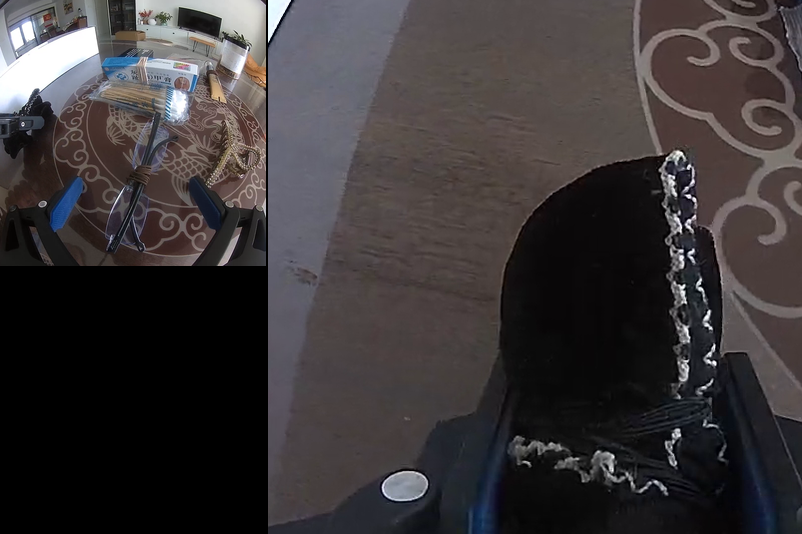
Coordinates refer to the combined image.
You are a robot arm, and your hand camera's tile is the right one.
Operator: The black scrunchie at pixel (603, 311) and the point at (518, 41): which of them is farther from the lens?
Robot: point at (518, 41)
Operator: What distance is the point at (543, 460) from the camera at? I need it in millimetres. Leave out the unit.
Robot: 94
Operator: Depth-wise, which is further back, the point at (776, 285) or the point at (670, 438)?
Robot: point at (776, 285)
